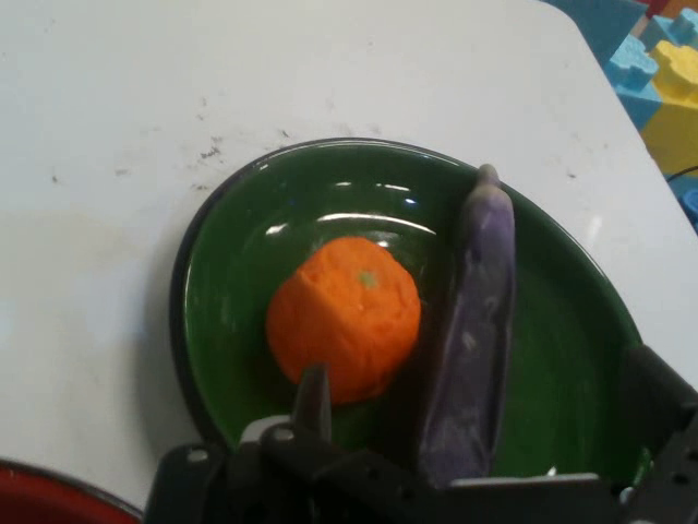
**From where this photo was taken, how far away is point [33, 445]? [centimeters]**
Approx. 23.6 cm

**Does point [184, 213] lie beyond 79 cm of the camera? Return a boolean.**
False

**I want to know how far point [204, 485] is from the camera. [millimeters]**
Approx. 111 mm

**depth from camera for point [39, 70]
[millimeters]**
Approx. 350 mm

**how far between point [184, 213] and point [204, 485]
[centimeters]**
Approx. 22.7 cm

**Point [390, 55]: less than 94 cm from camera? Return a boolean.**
True

